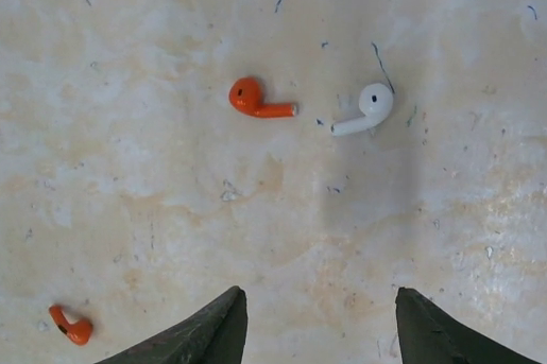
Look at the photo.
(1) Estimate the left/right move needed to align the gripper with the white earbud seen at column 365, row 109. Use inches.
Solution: It's 0.7 in to the right.
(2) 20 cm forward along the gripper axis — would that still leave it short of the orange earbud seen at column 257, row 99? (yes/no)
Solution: No
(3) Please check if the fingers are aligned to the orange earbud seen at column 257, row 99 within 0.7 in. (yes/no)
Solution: No
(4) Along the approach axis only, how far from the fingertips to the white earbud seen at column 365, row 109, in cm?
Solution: About 9.3 cm along the axis.
